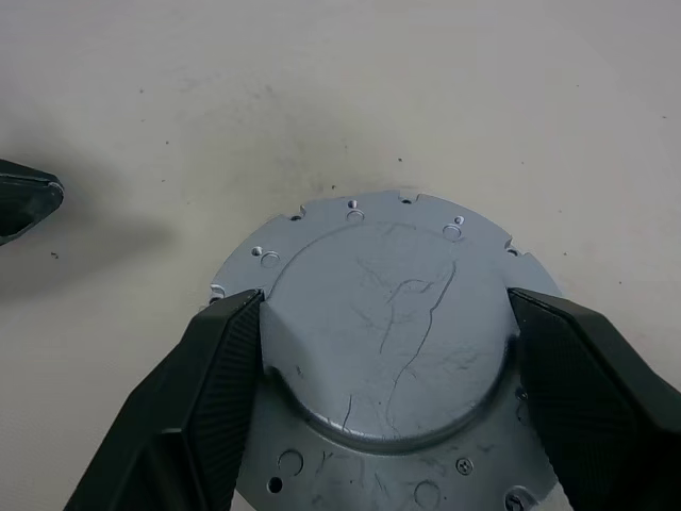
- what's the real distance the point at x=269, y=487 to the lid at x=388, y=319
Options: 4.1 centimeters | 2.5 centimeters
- 4.1 centimeters
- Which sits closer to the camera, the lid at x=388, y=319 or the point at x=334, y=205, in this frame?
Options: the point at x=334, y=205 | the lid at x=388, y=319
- the lid at x=388, y=319
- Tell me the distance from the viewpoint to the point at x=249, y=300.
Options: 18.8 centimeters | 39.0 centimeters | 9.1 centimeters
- 9.1 centimeters
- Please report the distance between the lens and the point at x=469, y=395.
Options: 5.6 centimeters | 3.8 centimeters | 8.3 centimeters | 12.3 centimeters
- 8.3 centimeters
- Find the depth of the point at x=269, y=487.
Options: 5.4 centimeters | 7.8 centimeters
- 7.8 centimeters
